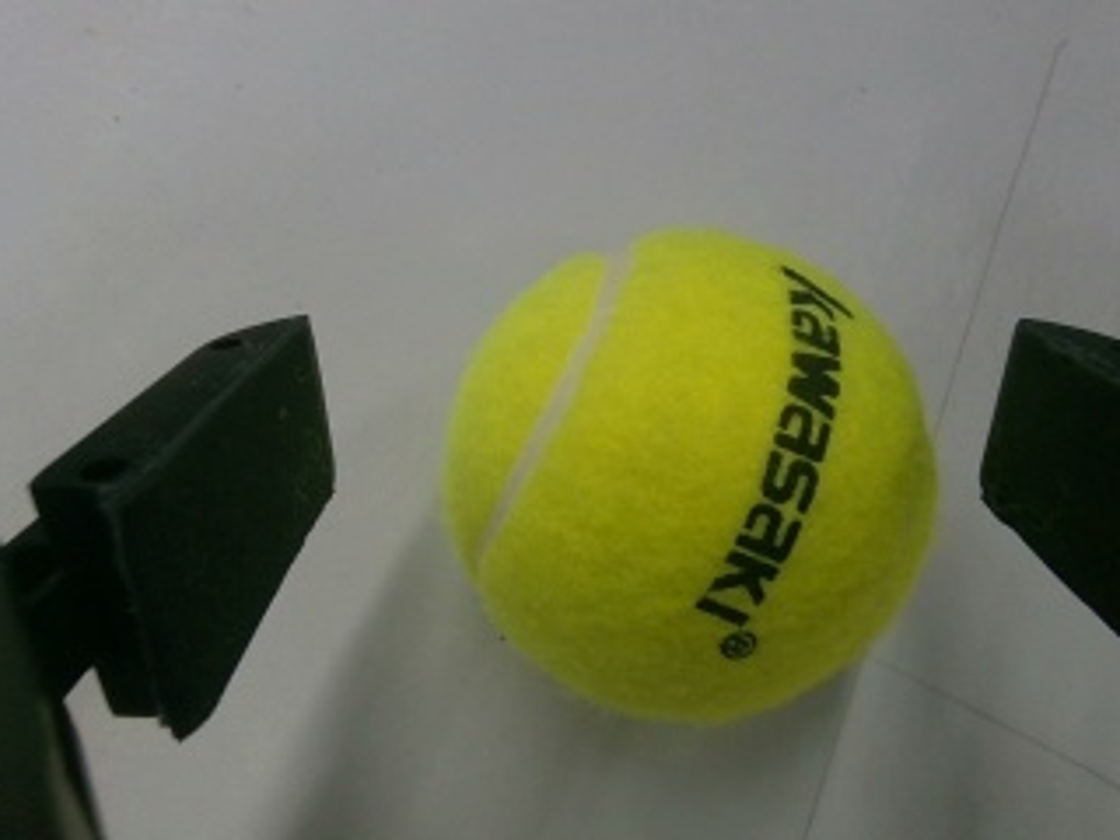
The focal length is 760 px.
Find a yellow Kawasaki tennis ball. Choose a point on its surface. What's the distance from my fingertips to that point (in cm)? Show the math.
Where the fingertips would meet: at (641, 386), depth: about 10.8 cm
Yellow Kawasaki tennis ball: at (687, 463), depth: about 7.8 cm
Forward = object depth - fingertip depth = 7.8 - 10.8 = -3.0 cm
Right of the fingertips: about 0.3 cm
Down from the fingertips: about 0.9 cm
Total distance = sqrt(forward^2 + right^2 + down^2) = sqrt((-3.0)^2 + 0.3^2 + 0.9^2) = 3.1 cm
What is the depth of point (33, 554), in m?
0.06
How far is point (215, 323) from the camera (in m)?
0.15
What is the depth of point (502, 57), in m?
0.19
